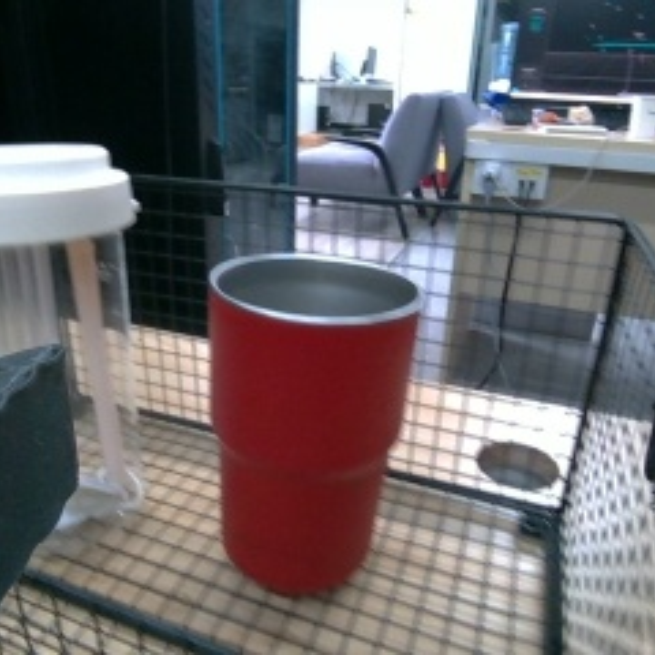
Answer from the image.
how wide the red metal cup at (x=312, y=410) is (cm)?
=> Approx. 7.3 cm
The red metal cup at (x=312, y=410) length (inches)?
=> Approx. 5.9 in
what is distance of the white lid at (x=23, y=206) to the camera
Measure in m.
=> Approx. 0.211 m
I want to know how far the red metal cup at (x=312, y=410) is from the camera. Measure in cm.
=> Approx. 21.1 cm
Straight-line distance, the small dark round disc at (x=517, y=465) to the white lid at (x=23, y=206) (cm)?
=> Approx. 30.4 cm
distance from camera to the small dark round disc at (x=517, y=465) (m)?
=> Approx. 0.363 m
